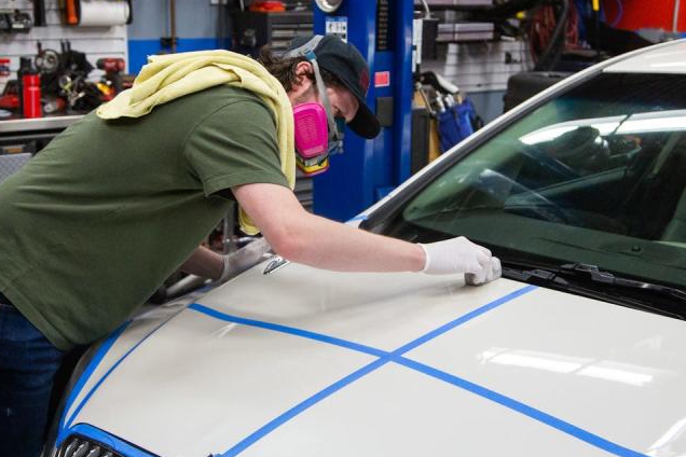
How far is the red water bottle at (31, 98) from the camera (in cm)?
525.8
